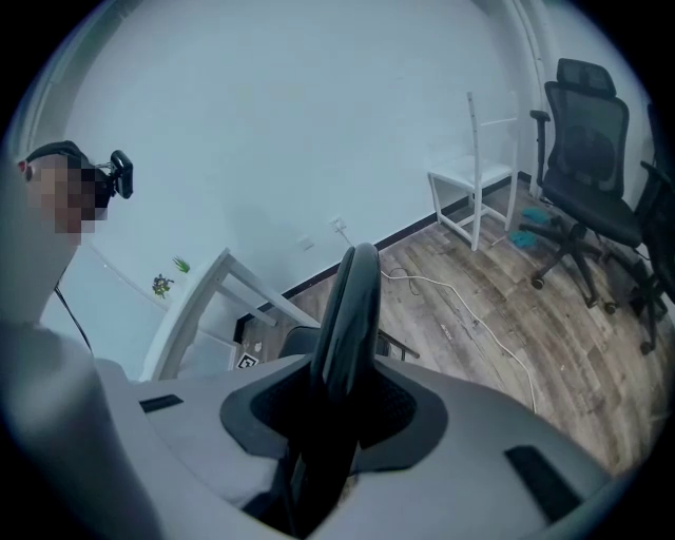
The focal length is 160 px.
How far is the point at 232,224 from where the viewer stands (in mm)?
889

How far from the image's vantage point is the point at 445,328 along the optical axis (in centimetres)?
69.3

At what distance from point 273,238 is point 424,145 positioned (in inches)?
45.30

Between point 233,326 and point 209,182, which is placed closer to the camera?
point 209,182

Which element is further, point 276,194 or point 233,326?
point 233,326

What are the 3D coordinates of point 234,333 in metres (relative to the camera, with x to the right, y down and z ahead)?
(-1.054, 0.595, 1.405)

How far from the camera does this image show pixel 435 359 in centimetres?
63.6

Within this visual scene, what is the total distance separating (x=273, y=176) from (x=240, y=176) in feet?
0.617

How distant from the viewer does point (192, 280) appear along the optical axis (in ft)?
1.733

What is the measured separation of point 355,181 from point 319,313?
3.025 ft

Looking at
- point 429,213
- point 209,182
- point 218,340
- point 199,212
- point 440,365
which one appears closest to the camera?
point 440,365

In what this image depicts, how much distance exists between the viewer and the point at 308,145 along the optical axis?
0.692 m

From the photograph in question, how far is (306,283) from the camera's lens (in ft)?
4.355

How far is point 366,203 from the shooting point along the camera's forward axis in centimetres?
96.8

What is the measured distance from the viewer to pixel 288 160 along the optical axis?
2.387 feet

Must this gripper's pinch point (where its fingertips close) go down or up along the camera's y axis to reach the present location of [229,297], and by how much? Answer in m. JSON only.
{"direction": "down", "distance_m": 0.104}

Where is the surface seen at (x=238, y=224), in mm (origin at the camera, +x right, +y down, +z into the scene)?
(-636, -330, 899)

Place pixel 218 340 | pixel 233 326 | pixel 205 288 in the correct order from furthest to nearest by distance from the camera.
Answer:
pixel 233 326
pixel 218 340
pixel 205 288

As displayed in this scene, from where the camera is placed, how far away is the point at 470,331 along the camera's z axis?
617 millimetres

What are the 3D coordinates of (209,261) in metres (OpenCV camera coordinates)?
(-0.542, -0.061, 0.562)

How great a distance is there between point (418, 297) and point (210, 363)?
168.9 cm

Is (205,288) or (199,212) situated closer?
(205,288)

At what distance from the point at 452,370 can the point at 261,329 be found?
1.469 m

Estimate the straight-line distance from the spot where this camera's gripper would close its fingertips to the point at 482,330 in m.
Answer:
0.880

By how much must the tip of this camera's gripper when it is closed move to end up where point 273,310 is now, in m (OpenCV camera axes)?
(-0.603, 0.280, 1.322)

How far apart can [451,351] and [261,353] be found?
133.8cm

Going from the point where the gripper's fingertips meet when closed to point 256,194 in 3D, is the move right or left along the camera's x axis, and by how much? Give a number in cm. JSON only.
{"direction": "left", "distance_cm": 46.7}
